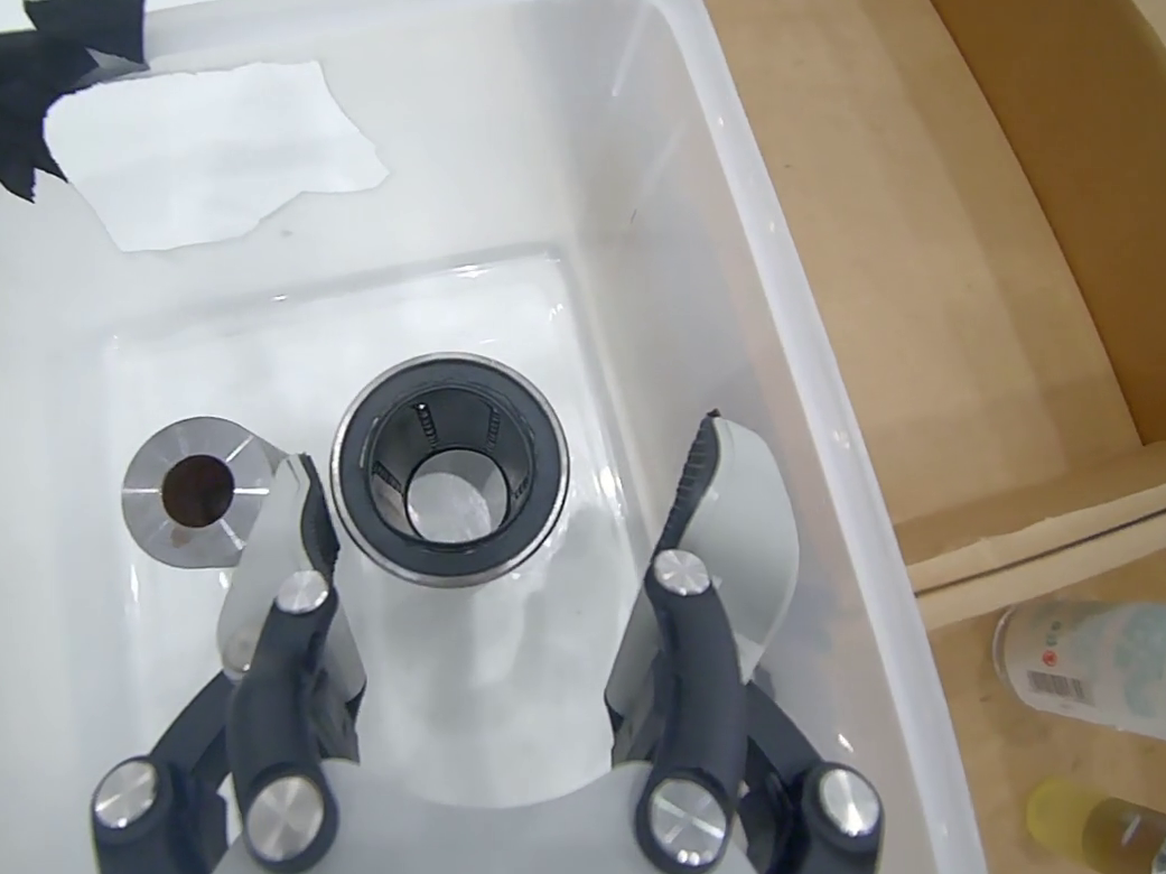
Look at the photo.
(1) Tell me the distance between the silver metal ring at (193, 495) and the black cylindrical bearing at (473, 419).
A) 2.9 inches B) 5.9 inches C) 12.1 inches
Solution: A
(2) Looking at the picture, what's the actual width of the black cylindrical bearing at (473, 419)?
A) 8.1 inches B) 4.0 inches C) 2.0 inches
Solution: C
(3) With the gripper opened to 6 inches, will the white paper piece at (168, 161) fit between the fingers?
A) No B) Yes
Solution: B
